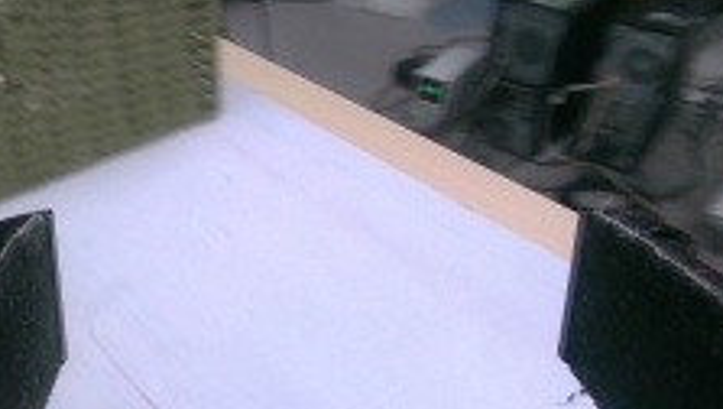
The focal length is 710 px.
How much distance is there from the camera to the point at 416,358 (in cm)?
34.2

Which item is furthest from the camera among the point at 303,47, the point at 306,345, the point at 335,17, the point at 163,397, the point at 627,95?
the point at 335,17

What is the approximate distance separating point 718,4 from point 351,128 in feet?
4.921

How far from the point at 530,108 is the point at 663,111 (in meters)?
0.290

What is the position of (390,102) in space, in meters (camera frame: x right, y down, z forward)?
(0.073, -0.282, 2.009)

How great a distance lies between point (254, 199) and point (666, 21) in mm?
1452

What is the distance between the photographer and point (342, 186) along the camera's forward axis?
0.452 meters

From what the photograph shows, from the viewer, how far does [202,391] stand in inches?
12.17

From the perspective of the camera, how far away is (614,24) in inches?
64.19

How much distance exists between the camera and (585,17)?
1.646 meters

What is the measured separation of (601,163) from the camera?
1761 millimetres

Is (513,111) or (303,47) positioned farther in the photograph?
(303,47)

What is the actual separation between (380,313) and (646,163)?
64.08 inches

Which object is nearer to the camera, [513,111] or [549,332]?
[549,332]

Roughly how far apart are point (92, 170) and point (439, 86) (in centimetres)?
137.8

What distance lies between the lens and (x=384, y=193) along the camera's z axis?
17.79 inches

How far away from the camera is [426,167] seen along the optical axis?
50.5cm

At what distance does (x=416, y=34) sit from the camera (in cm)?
241.6

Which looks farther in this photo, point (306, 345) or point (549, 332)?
point (549, 332)

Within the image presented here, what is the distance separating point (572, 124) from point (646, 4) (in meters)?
0.300

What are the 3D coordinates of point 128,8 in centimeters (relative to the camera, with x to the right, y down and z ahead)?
(-14.1, -11.9, 41.2)

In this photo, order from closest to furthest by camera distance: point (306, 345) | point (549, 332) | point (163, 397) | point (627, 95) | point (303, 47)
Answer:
point (163, 397)
point (306, 345)
point (549, 332)
point (627, 95)
point (303, 47)

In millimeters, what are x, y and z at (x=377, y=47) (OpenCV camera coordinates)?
(43, -503, 2319)
